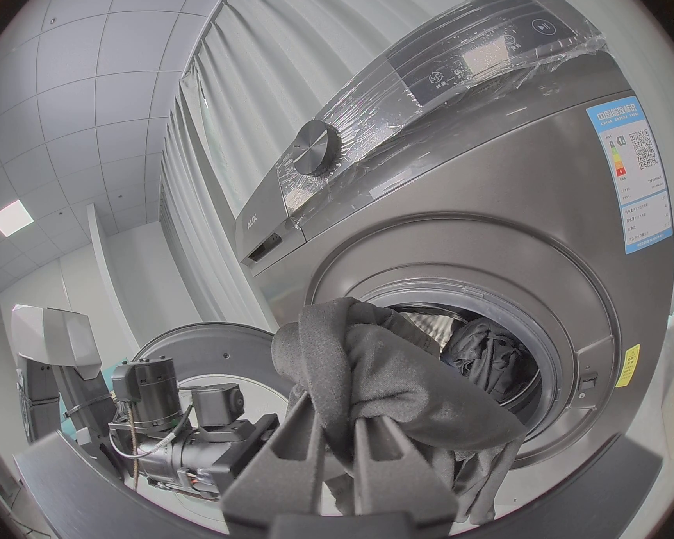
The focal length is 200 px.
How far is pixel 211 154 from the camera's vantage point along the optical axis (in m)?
1.191

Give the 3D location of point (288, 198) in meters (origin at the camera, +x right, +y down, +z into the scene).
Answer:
(-0.061, -0.091, 0.248)

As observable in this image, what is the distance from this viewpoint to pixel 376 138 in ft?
0.506

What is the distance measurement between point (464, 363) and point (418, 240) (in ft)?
1.066

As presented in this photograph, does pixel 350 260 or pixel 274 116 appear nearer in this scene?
pixel 350 260

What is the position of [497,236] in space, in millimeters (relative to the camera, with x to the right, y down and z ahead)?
(130, -28, 139)

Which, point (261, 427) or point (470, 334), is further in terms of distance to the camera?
point (470, 334)

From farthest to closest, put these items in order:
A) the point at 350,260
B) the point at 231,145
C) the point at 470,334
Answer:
the point at 231,145 → the point at 470,334 → the point at 350,260

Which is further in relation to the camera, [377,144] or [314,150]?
[314,150]

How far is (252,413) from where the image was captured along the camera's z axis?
291 mm

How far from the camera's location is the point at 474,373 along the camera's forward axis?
31.9 centimetres

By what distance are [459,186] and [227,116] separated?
1529mm

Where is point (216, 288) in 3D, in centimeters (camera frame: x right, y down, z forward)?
(-120.1, 18.7, 183.3)

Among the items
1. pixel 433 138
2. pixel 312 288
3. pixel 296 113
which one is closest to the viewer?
pixel 433 138

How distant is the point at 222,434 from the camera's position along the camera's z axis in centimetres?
11.1

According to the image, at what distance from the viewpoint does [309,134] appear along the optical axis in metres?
0.188

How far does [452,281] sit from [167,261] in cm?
441.6

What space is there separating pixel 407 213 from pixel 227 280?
166.8 centimetres

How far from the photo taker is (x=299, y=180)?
22.9 centimetres

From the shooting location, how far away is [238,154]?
1.094 m

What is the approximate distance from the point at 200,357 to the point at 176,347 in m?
0.045

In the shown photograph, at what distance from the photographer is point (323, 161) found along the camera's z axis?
0.182m

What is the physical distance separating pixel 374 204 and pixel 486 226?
0.101 metres
